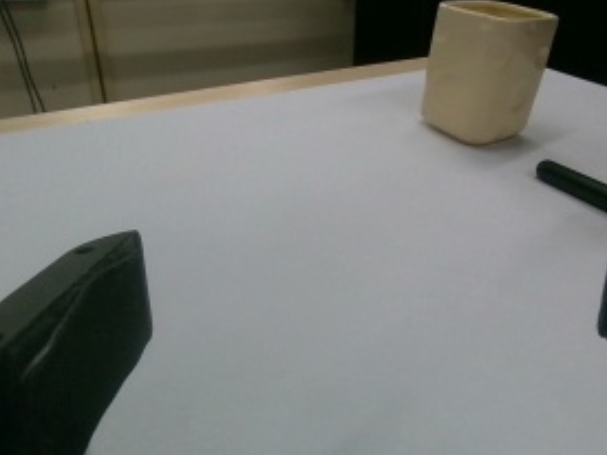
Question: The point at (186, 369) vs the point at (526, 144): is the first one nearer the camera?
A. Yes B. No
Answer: A. Yes

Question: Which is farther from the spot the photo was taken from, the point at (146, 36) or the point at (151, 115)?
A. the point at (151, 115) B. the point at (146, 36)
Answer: B. the point at (146, 36)

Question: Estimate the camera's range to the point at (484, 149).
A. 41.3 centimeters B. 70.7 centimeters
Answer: A. 41.3 centimeters

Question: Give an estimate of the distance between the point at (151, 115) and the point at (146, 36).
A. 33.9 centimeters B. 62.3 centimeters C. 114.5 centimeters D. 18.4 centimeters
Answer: C. 114.5 centimeters

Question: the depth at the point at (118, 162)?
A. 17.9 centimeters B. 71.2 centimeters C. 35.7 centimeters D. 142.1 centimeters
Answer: C. 35.7 centimeters

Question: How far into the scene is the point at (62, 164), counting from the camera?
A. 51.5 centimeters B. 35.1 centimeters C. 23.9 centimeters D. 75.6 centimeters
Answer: B. 35.1 centimeters

